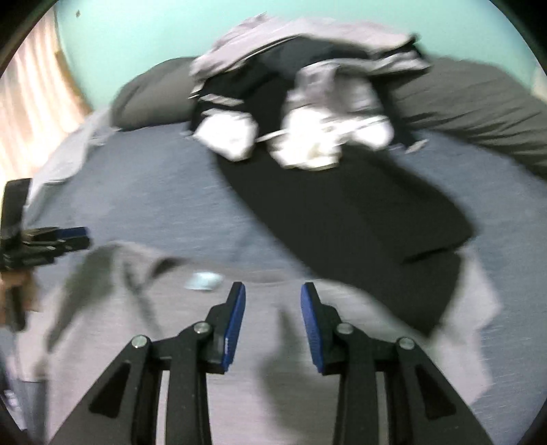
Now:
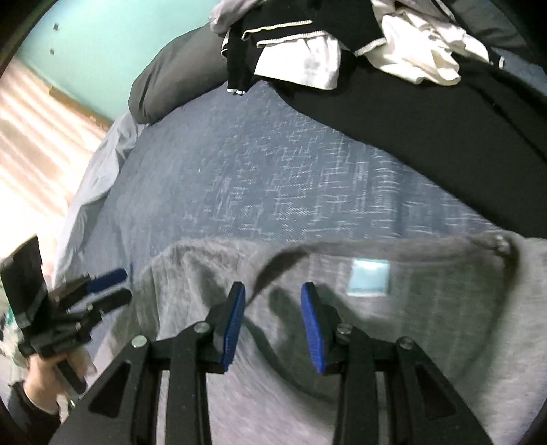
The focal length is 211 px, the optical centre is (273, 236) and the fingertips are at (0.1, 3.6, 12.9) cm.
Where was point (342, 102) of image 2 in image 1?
[243, 172]
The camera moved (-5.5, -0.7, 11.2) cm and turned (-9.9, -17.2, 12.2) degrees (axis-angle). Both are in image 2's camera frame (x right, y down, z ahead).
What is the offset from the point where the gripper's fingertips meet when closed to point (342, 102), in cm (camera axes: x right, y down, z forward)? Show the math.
In image 1: (243, 172)
Lens distortion: too large to triangulate
Depth ≈ 17.6 cm
Right of the camera ≈ 7.1 cm
Down from the camera ≈ -13.7 cm
Offset = (right, down, depth) - fingertips = (7.1, -13.7, 17.6) - (0.1, 3.6, 12.9) = (7.0, -17.3, 4.7) cm
Would closing now pinch that exact spot? no
